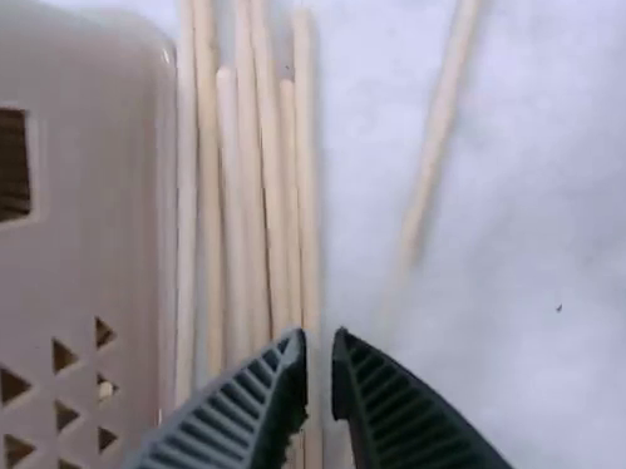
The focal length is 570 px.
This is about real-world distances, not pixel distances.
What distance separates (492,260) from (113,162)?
4.12 inches

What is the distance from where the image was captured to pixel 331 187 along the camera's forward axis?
164 mm

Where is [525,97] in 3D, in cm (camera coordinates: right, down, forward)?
(5.5, -3.5, 14.5)

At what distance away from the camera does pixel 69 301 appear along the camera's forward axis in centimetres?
13.9

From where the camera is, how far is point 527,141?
0.15m

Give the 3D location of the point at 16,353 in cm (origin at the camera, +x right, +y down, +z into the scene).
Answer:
(-6.3, 2.5, 12.5)

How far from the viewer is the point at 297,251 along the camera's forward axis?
0.553ft

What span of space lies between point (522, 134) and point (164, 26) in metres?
0.11

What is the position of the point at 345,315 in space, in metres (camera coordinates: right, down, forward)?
(0.010, 0.025, 0.170)

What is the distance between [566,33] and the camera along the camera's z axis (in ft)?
0.46

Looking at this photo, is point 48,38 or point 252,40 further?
point 252,40

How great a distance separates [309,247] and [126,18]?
0.09 m

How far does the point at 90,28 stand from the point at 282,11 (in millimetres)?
50

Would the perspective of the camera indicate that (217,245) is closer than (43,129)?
No

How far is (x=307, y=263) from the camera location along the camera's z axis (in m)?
0.17

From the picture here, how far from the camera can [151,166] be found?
0.552ft

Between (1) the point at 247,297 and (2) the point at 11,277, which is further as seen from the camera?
(1) the point at 247,297

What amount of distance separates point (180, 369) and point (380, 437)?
98 mm

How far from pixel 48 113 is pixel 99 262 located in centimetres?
4.0

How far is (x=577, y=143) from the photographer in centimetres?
14.3

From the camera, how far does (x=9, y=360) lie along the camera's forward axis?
4.82 inches
